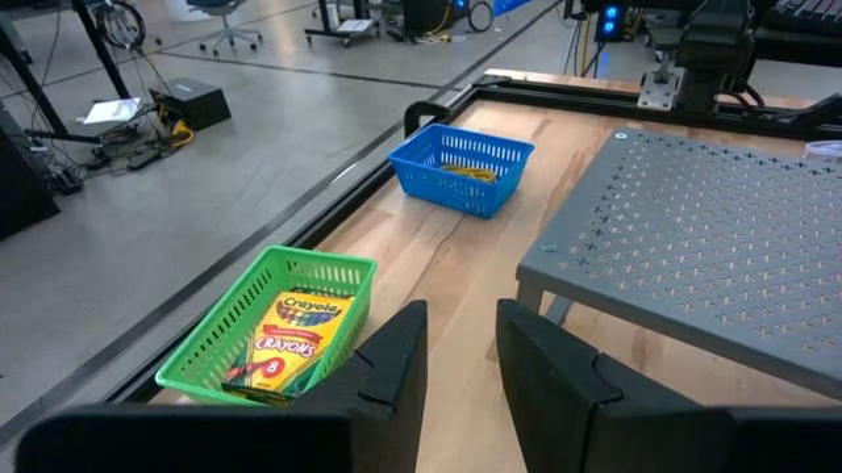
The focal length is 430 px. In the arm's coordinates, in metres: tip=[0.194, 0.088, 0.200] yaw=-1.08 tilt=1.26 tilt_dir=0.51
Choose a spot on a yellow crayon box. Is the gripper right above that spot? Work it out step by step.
Yellow crayon box: pixel (292, 334)
Where the gripper would land: (467, 466)
Offset right in the picture ≈ -0.132 m
Offset up in the picture ≈ 0.152 m
Picture right, in the arm's axes = (cos(yaw), sin(yaw)) = (cos(-1.08), sin(-1.08)) = (0.471, -0.882)
Picture up, in the arm's axes = (-sin(yaw), cos(yaw)) = (0.882, 0.471)
Move = offset right × picture right + offset up × picture up = -0.132 × (0.471, -0.882) + 0.152 × (0.882, 0.471) = (0.072, 0.188) m
Goal = tip + move = (0.194, 0.088) + (0.072, 0.188) = (0.266, 0.276) m
Distance to move = √(0.072² + 0.188²) = 0.201 m
Lined up (within 0.02 m)? 0.201 ≥ 0.02, so no
